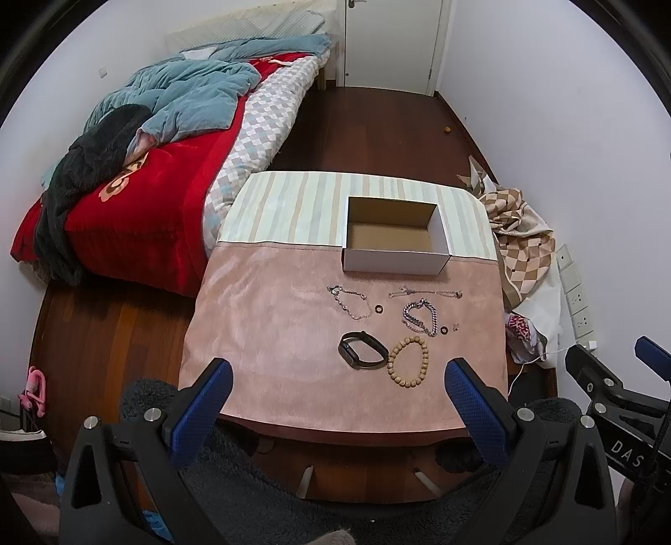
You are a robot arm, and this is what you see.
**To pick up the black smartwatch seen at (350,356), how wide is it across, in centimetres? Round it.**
7 cm

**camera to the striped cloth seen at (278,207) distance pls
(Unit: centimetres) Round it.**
52 cm

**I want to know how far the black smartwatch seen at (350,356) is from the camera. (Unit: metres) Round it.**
0.36 m

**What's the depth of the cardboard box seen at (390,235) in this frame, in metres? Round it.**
0.49 m

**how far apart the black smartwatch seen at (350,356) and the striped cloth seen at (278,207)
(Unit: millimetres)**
342 mm

